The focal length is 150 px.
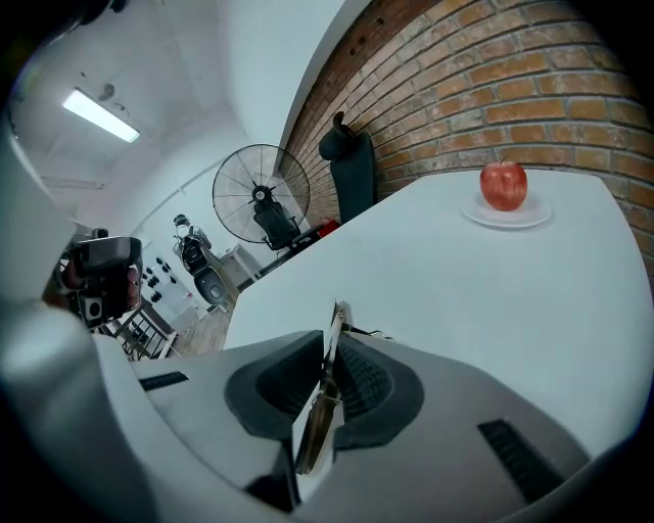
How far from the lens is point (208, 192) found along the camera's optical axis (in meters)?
2.18

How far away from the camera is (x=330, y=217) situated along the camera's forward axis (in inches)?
67.69

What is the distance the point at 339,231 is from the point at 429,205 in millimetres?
254

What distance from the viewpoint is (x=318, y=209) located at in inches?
75.35

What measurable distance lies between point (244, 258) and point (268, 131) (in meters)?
2.17

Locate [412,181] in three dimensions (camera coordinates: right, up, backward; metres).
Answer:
(0.383, 0.363, -0.610)

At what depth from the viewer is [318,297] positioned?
25.0 centimetres

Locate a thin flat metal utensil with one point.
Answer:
[326, 384]

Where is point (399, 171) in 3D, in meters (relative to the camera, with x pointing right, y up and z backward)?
(0.334, 0.425, -0.636)

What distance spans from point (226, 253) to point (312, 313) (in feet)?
8.03

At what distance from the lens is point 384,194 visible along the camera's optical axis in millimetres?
819

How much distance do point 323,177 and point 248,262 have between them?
221.4 cm

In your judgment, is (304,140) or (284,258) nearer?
(304,140)

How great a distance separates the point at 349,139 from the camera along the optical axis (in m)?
0.57

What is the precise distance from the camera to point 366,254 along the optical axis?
283mm

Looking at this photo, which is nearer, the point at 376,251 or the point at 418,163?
the point at 376,251

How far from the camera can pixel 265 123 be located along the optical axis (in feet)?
4.01
